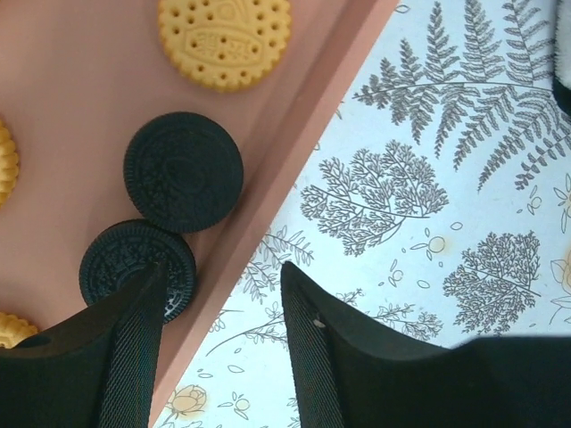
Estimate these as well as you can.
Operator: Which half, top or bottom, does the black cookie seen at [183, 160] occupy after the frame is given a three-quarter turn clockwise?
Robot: bottom
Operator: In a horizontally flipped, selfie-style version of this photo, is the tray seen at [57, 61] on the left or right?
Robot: right
